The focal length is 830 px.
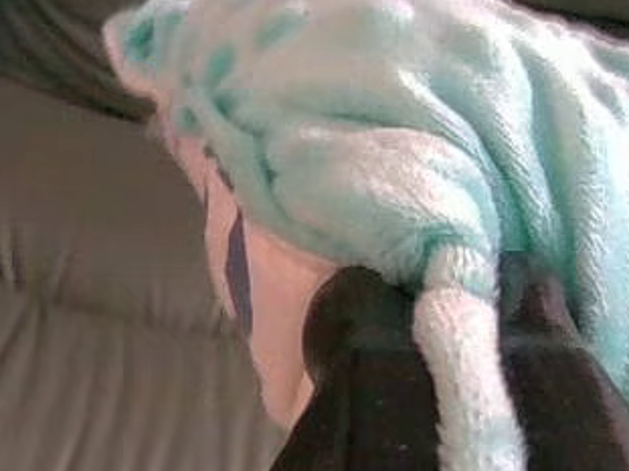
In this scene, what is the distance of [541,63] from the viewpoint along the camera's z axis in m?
0.115

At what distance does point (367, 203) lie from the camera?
3.71 inches

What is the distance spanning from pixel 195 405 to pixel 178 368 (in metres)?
0.032

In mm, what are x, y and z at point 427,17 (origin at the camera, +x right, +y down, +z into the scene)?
(17, -32, 120)

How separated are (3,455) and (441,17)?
44.7 cm

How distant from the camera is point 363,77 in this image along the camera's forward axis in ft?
0.366

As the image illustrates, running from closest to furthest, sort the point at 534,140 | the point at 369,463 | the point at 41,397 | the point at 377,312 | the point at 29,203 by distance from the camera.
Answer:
the point at 369,463
the point at 377,312
the point at 534,140
the point at 41,397
the point at 29,203

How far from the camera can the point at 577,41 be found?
12.6cm

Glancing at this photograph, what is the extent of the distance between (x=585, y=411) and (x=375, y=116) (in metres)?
0.056

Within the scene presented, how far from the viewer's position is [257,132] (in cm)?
12.0

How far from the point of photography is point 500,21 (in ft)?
0.400

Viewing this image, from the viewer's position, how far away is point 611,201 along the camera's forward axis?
101mm

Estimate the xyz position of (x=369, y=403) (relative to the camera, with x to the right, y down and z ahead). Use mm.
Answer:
(5, 14, 66)

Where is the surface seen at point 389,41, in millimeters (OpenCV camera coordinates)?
(11, -27, 115)

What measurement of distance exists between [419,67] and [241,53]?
31mm

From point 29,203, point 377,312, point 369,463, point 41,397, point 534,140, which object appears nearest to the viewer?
point 369,463

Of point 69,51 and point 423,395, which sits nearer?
point 423,395

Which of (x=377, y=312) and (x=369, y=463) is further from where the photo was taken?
(x=377, y=312)

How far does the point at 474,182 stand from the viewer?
3.88 inches

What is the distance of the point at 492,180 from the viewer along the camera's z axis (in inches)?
4.00

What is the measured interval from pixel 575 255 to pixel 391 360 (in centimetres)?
3.9

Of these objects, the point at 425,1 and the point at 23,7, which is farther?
the point at 23,7
